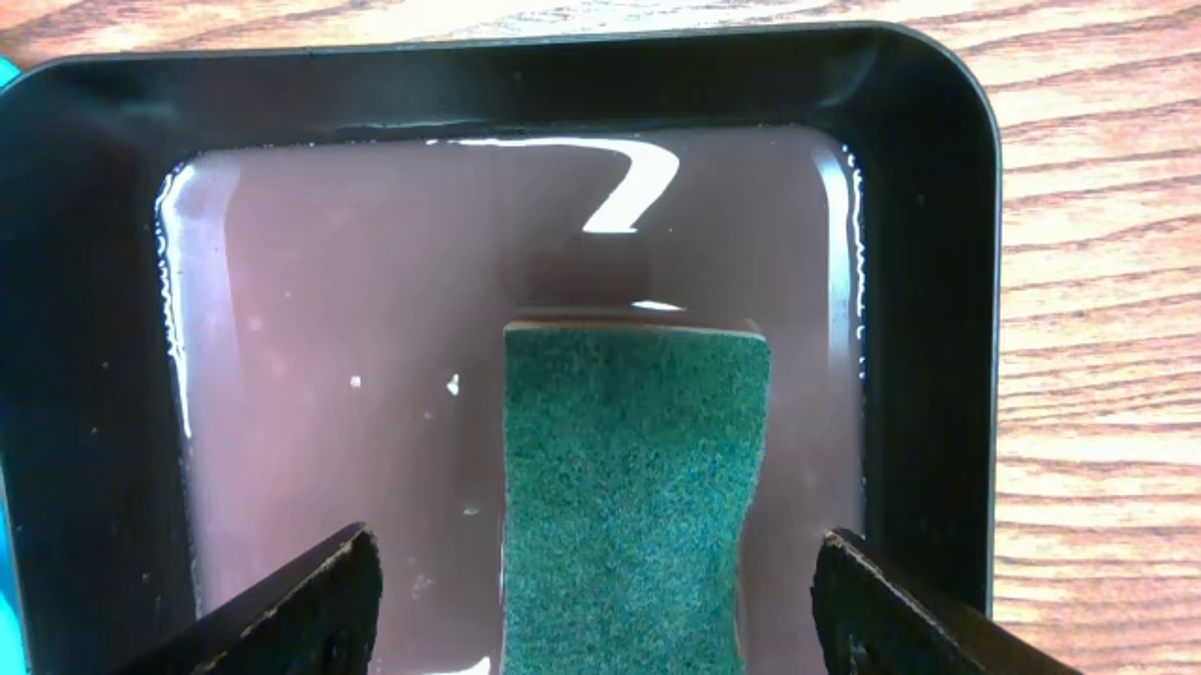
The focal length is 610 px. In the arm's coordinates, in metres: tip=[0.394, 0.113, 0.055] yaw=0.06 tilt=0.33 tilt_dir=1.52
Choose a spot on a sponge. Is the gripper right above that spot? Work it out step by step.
Sponge: pixel (635, 400)
Going straight down, the gripper lands at: (589, 488)
Error right in the picture ≈ 0.009 m
Error up in the picture ≈ 0.018 m
Picture right, in the arm's axes = (cos(yaw), sin(yaw)) = (cos(0.06), sin(0.06)) = (0.998, 0.060)
Picture up, in the arm's axes = (-sin(yaw), cos(yaw)) = (-0.060, 0.998)
Move = error right × picture right + error up × picture up = 0.009 × (0.998, 0.060) + 0.018 × (-0.060, 0.998) = (0.008, 0.019) m
Goal = tip + move = (0.394, 0.113) + (0.008, 0.019) = (0.402, 0.132) m
Length of the move = √(0.008² + 0.019²) = 0.021 m
Lined up (within 0.02 m)? 0.021 ≥ 0.02, so no
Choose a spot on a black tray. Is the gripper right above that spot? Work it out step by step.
Black tray: pixel (106, 115)
Going straight down, the gripper lands at: (589, 488)
Error right in the picture ≈ -0.096 m
Error up in the picture ≈ 0.074 m
Picture right, in the arm's axes = (cos(yaw), sin(yaw)) = (cos(0.06), sin(0.06)) = (0.998, 0.060)
Picture up, in the arm's axes = (-sin(yaw), cos(yaw)) = (-0.060, 0.998)
Move = error right × picture right + error up × picture up = -0.096 × (0.998, 0.060) + 0.074 × (-0.060, 0.998) = (-0.100, 0.068) m
Goal = tip + move = (0.394, 0.113) + (-0.100, 0.068) = (0.294, 0.181) m
Length of the move = √((-0.100)² + 0.068²) = 0.121 m
Lined up (within 0.02 m)? 0.121 ≥ 0.02, so no
